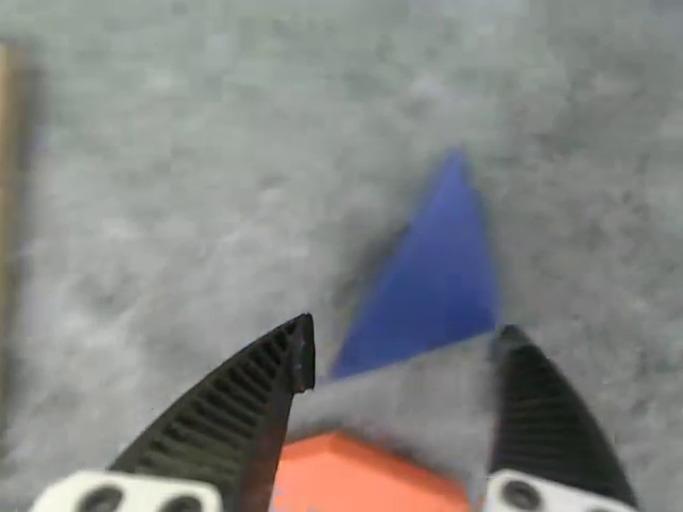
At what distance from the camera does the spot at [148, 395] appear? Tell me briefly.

The depth of the spot at [148, 395] is 13.6 cm.

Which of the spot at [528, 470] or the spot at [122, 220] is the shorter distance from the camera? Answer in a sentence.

Checking the spot at [528, 470] against the spot at [122, 220], the one with less depth is the spot at [528, 470].

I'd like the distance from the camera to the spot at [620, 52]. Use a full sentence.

The distance between the camera and the spot at [620, 52] comes out to 12.4 cm.

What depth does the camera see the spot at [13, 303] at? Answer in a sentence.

The distance between the lens and the spot at [13, 303] is 12.9 cm.

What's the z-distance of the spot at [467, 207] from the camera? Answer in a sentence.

The range from the camera to the spot at [467, 207] is 12.2 cm.

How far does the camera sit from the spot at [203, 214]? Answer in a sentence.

Along the camera's viewing axis, the spot at [203, 214] is 12.7 cm out.

